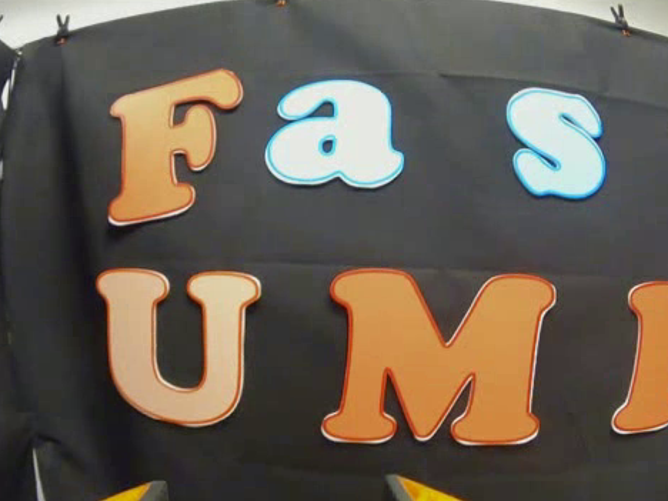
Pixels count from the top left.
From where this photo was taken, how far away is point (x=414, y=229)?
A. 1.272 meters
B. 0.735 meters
B
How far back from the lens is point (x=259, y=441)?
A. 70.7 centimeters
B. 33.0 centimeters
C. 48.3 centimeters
A
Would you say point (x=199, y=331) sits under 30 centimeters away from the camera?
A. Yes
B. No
B
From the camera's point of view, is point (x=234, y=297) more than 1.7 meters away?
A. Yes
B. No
B
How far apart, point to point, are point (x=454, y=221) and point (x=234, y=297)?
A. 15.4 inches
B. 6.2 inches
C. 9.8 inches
A
